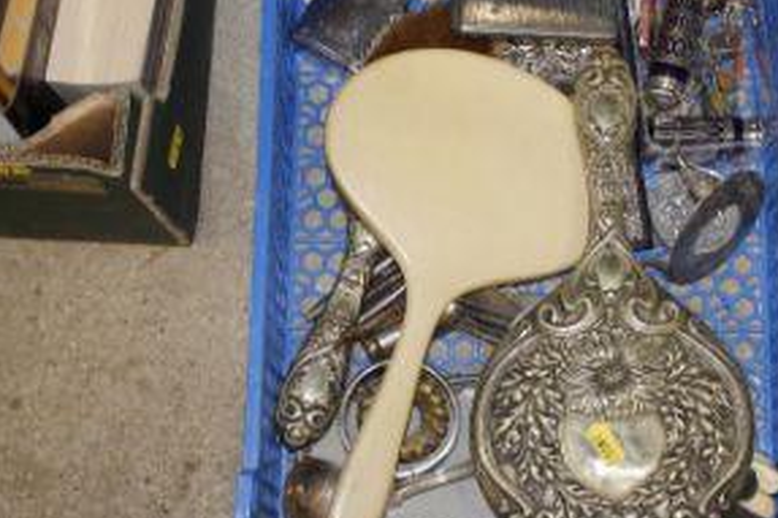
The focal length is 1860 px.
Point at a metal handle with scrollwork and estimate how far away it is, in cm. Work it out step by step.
Location: (326, 348)
Opposite edges: (294, 448), (367, 229)
Span in the image = √((367 − 294)² + (448 − 229)²) = 231 px
Physical span ≈ 12.1 cm
Distance = focal length × physical span ÷ span in the image = 1860 × 12.1 ÷ 231 = 97.4 cm
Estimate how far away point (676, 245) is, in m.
1.02
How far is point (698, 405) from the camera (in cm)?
95.8
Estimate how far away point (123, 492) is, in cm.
106.4
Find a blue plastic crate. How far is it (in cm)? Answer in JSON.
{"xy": [315, 212], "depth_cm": 106.3}
